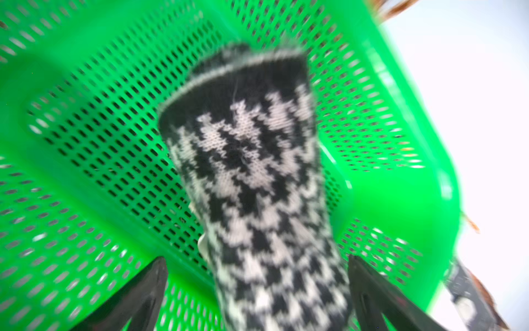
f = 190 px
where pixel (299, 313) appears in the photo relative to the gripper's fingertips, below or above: below
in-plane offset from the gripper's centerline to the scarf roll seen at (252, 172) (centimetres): left: 0.4; up: 3.5
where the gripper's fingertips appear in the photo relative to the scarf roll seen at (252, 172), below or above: below
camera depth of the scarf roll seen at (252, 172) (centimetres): 10.7
